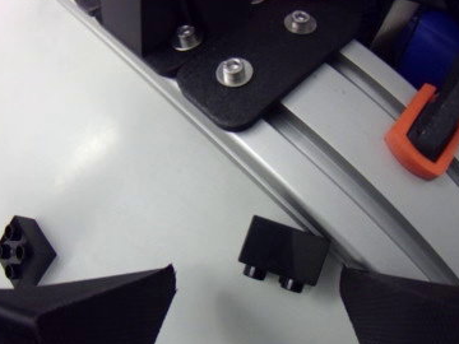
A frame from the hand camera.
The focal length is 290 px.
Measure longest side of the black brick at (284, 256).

Roughly 3.2 centimeters.

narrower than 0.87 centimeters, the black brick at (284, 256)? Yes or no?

No

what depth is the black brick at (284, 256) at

Roughly 11.0 centimeters.

